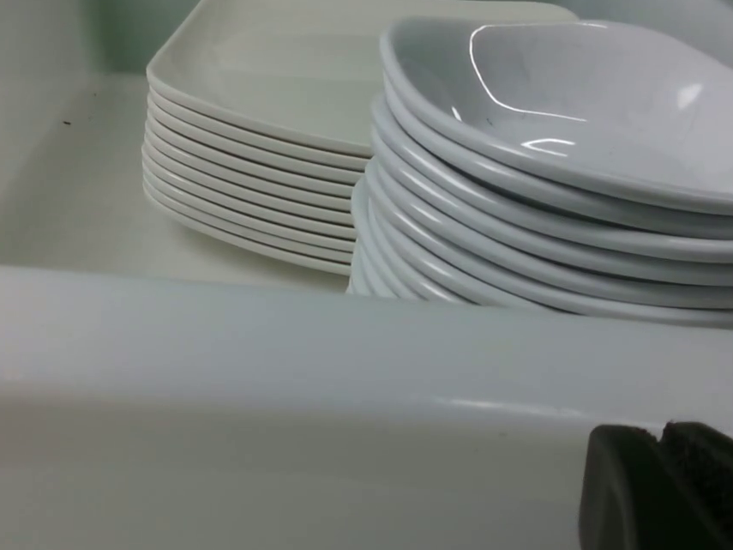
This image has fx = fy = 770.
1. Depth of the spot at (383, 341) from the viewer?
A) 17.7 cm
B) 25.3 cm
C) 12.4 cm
C) 12.4 cm
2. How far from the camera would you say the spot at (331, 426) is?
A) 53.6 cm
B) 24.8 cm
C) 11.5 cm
C) 11.5 cm
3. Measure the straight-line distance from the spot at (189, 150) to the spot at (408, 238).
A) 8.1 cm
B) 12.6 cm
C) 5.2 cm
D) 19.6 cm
D) 19.6 cm
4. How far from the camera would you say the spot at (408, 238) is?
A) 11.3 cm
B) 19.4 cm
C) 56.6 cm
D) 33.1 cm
B) 19.4 cm
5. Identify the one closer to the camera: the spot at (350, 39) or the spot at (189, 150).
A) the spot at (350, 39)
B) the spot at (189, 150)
B) the spot at (189, 150)
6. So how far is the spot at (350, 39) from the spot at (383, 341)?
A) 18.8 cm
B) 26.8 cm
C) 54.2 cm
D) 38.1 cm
D) 38.1 cm
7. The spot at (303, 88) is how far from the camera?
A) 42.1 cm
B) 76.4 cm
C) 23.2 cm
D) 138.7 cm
A) 42.1 cm
